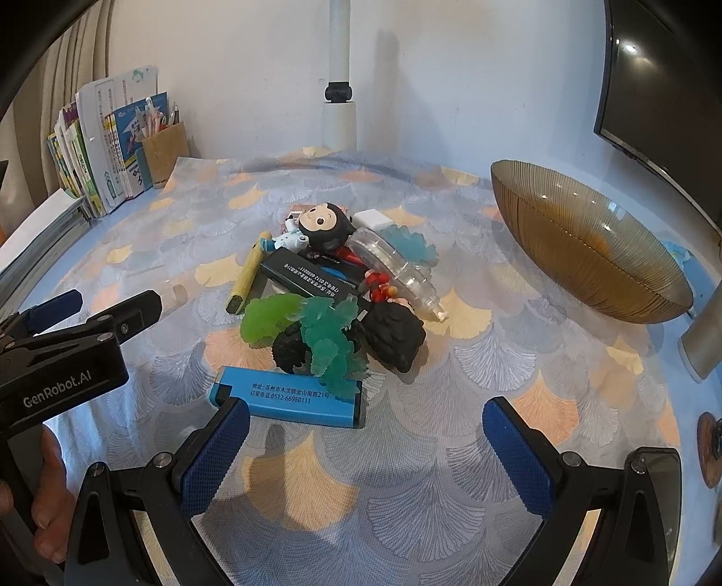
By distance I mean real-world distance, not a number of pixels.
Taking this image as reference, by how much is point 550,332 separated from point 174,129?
647 mm

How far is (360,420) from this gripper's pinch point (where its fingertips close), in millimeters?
18

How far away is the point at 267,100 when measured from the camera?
1.147ft

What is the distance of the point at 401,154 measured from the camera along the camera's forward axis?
0.386 meters

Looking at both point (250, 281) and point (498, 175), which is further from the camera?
point (498, 175)

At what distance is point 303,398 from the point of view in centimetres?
13.2

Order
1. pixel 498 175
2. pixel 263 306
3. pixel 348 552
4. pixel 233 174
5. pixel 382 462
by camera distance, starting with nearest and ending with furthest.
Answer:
pixel 348 552 < pixel 382 462 < pixel 263 306 < pixel 498 175 < pixel 233 174

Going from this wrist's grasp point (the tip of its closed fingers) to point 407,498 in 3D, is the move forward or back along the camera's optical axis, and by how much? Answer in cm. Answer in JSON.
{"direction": "back", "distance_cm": 2.1}

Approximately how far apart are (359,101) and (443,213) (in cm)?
24.2

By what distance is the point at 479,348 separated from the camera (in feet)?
0.548

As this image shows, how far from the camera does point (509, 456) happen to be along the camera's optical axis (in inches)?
3.16

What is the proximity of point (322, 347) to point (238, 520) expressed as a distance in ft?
0.316

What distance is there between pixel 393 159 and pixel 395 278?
24.1 cm

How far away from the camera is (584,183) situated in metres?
0.312

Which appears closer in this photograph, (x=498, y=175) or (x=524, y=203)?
(x=524, y=203)

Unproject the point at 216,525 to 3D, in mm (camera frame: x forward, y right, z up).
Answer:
(92, -71, -100)

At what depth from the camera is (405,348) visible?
5.52 inches

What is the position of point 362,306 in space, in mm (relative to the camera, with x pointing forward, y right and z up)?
(167, -1, 8)

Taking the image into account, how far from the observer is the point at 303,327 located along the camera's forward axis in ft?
0.406

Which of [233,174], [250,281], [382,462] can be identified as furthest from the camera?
[233,174]

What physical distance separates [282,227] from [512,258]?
0.226 meters

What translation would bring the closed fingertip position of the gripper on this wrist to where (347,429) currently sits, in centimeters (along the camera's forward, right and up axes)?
(0.4, -1.0, -2.0)

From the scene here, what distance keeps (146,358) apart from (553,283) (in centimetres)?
34.6

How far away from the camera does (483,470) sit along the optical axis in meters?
0.116

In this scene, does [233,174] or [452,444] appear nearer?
[452,444]

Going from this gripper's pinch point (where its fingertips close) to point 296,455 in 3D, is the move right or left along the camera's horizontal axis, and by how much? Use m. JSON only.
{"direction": "left", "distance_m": 0.034}

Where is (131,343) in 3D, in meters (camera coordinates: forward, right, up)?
(0.159, -0.181, -0.019)
